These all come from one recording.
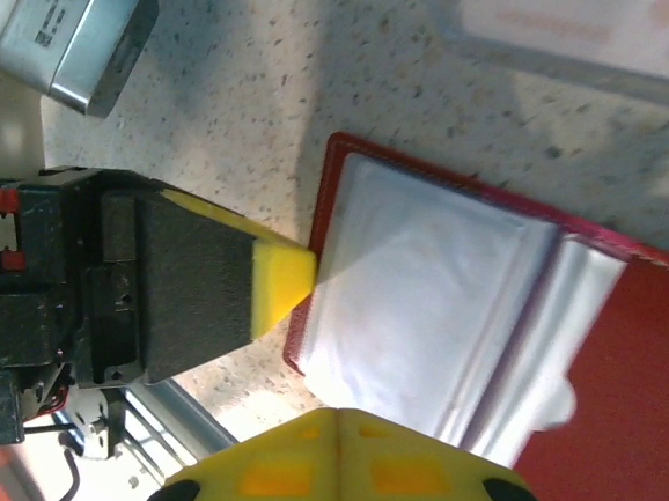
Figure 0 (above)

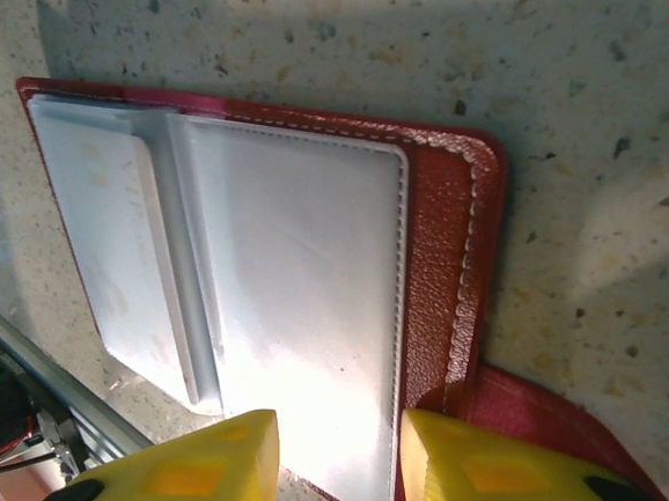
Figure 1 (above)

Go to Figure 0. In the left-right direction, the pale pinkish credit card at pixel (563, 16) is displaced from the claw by 2.2 inches right.
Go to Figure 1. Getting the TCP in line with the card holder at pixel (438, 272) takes 0.6 inches right and 1.5 inches up.
